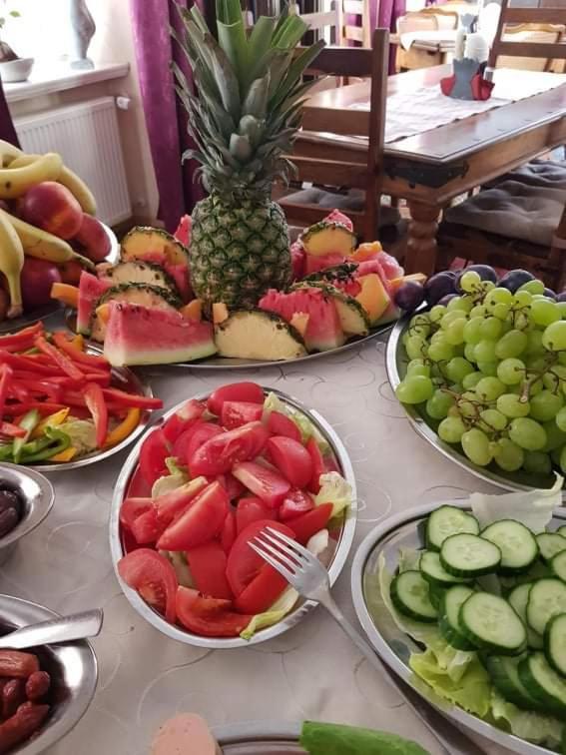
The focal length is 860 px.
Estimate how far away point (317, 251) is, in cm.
104.2
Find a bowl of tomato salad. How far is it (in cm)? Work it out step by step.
Location: (226, 510)
Edge pixels: (158, 628), (297, 402)
Apparent size = √((297 − 158)² + (628 − 402)²) = 265 px
Actual size ≈ 20.8 cm
Distance from the camera = focal length × actual size / apparent size = 860 × 20.8 / 265 = 67.5 cm
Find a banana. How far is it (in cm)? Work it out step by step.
Location: (64, 180)
Edge pixels: (0, 143), (95, 202)
Apparent size = √((95 − 0)² + (202 − 143)²) = 112 px
Actual size ≈ 14.7 cm
Distance from the camera = focal length × actual size / apparent size = 860 × 14.7 / 112 = 112.9 cm
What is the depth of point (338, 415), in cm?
84.4
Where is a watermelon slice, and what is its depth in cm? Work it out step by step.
Location: (154, 337)
Edge pixels: (106, 333), (214, 342)
Apparent size = √((214 − 106)² + (342 − 333)²) = 108 px
Actual size ≈ 11.2 cm
Distance from the camera = focal length × actual size / apparent size = 860 × 11.2 / 108 = 89.2 cm
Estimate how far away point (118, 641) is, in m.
0.629
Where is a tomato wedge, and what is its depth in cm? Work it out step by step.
Location: (151, 579)
Edge pixels: (130, 552), (176, 614)
Apparent size = √((176 − 130)² + (614 − 552)²) = 77 px
Actual size ≈ 5.7 cm
Distance from the camera = focal length × actual size / apparent size = 860 × 5.7 / 77 = 63.7 cm
